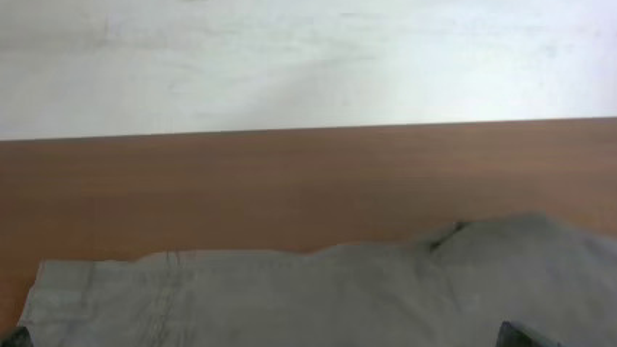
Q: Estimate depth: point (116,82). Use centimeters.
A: 57.5
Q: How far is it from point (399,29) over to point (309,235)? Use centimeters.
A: 31.0
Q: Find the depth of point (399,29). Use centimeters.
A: 59.9
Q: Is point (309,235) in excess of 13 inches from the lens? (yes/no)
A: Yes
